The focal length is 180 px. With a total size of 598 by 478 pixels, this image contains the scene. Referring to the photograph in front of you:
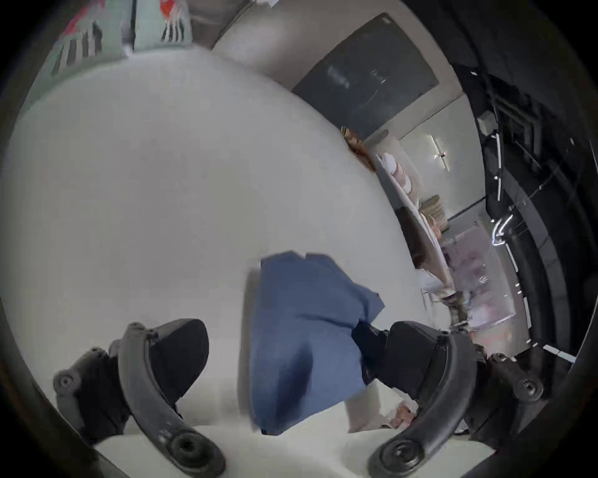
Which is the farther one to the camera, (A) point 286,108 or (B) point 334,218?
(A) point 286,108

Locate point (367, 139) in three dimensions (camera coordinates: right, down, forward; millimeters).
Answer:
(1192, -1734, 2633)

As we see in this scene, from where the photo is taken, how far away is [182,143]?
0.650ft

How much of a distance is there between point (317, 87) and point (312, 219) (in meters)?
2.703

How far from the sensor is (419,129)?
229.2 centimetres

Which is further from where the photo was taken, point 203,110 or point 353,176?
point 353,176

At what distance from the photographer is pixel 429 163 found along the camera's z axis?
2.828 m

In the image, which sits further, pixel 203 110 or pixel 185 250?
pixel 203 110

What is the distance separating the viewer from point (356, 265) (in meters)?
0.348

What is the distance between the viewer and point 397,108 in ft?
6.793

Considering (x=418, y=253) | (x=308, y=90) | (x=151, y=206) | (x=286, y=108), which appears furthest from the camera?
(x=308, y=90)

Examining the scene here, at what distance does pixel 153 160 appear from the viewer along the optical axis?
0.157m

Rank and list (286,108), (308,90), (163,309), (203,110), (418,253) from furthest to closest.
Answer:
1. (308,90)
2. (418,253)
3. (286,108)
4. (203,110)
5. (163,309)

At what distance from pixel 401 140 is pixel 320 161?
312.8 centimetres

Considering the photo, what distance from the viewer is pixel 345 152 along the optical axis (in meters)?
0.799

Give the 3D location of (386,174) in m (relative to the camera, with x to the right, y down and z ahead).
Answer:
(1.226, -0.898, 2.194)

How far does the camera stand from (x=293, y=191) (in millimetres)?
319

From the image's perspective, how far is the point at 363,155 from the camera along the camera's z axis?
0.955m

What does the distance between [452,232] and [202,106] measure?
715.9 cm

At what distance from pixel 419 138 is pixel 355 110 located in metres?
1.372

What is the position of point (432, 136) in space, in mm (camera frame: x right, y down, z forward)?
(2494, -1915, 2341)

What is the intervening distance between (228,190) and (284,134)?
12.35 inches

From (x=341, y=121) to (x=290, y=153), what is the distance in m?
2.717
